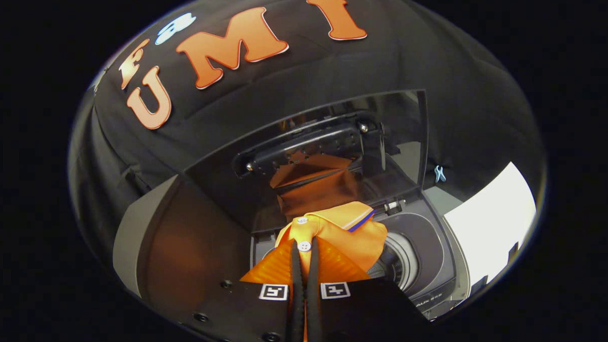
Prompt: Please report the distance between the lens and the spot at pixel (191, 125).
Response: 56.1 centimeters

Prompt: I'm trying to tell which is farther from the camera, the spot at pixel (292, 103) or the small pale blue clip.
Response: the small pale blue clip

